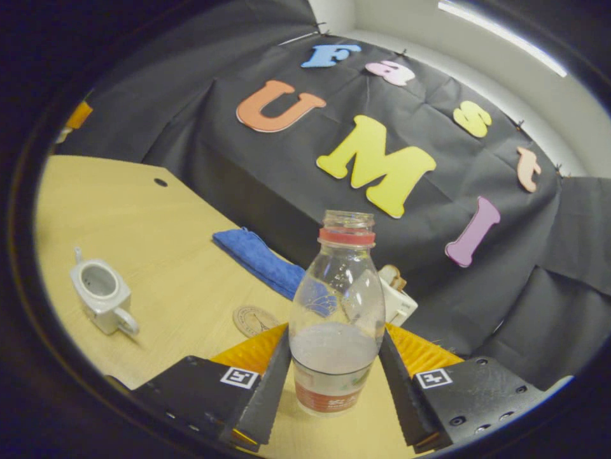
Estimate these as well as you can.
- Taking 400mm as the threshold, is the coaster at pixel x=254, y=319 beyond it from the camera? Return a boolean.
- False
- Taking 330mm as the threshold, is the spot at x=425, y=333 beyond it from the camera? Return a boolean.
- True
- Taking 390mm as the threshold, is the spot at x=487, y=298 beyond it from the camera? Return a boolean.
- True
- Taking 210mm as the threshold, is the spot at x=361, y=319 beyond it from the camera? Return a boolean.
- False
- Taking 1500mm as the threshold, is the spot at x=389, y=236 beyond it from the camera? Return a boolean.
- False
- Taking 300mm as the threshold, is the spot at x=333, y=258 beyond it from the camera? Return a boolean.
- False
